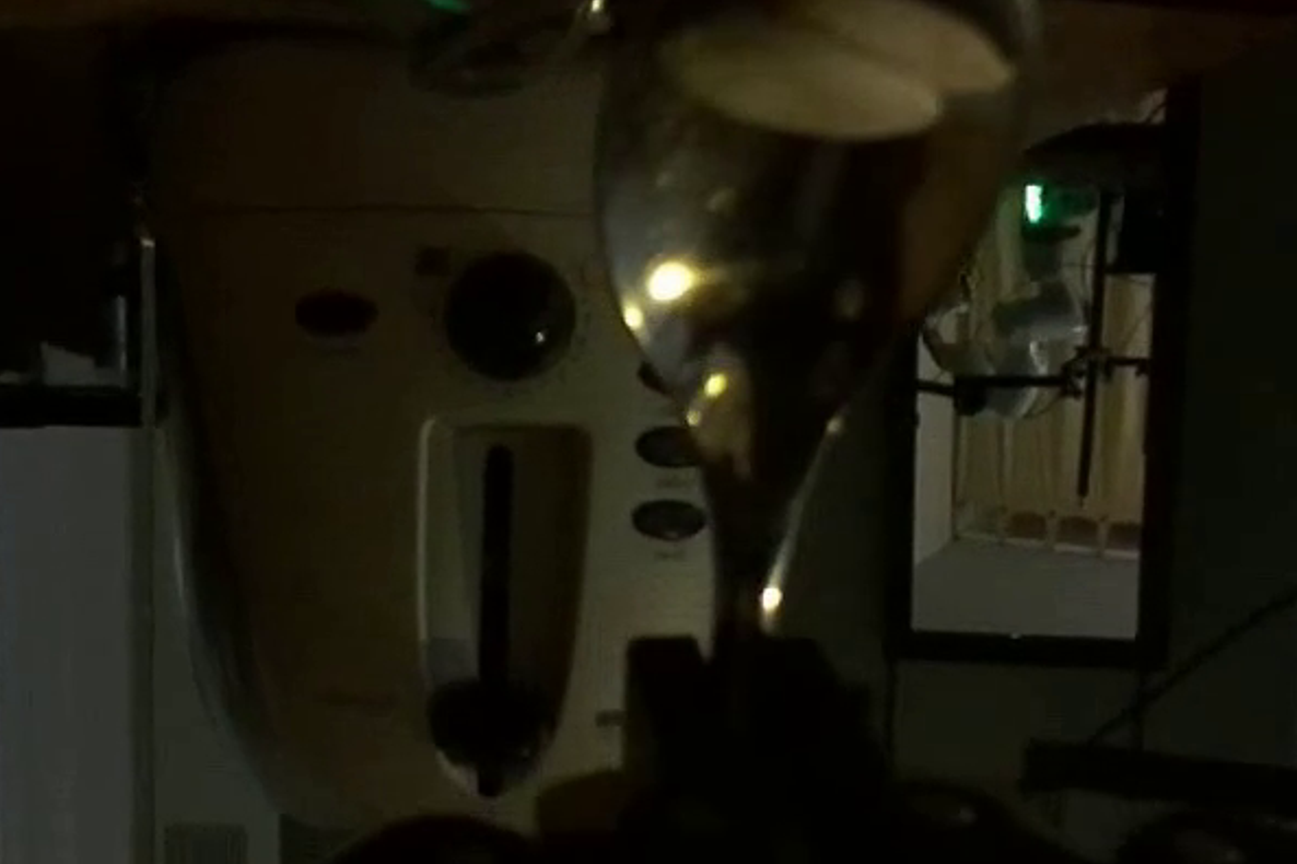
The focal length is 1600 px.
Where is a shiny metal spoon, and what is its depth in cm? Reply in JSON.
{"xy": [819, 75], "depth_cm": 12.9}
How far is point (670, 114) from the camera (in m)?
0.14
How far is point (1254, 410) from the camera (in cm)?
220.5
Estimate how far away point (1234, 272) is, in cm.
221.5
